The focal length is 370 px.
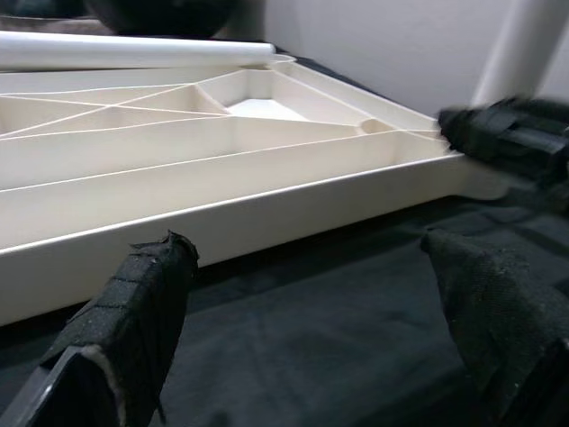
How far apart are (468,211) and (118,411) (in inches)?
10.59

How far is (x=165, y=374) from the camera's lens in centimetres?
7.9

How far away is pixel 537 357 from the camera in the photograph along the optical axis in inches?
2.42

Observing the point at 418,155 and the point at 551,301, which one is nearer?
the point at 551,301

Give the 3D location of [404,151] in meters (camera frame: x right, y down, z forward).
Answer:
(0.091, -0.047, 0.280)

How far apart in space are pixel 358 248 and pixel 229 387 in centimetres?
11.4

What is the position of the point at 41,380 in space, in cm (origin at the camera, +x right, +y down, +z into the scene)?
(-3.6, 2.5, 5.4)

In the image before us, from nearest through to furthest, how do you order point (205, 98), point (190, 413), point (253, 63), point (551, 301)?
point (551, 301) → point (190, 413) → point (205, 98) → point (253, 63)

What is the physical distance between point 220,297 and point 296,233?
51 millimetres

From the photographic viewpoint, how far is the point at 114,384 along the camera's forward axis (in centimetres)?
6.3

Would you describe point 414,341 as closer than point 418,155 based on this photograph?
Yes

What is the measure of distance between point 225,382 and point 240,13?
935 millimetres

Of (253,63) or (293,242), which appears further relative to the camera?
(253,63)

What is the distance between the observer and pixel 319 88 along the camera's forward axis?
0.402 m

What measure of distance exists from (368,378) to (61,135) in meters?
0.203

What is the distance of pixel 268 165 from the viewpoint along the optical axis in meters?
0.219

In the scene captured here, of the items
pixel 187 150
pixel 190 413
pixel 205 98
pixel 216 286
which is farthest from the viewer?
pixel 205 98

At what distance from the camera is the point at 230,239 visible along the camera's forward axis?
0.564ft

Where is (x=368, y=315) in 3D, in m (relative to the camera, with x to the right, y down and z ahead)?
(0.041, 0.049, 0.178)

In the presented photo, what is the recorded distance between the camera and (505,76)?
0.248 metres

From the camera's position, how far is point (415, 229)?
0.243 m

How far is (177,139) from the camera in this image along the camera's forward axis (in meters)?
0.242
